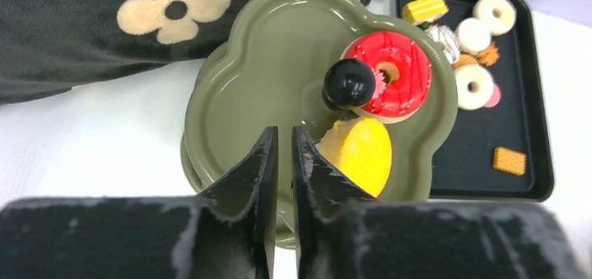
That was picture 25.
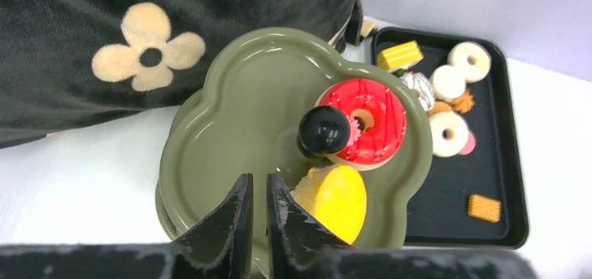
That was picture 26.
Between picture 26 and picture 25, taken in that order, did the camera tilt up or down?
Down

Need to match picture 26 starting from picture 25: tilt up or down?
Up

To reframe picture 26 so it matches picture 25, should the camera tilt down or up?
Down

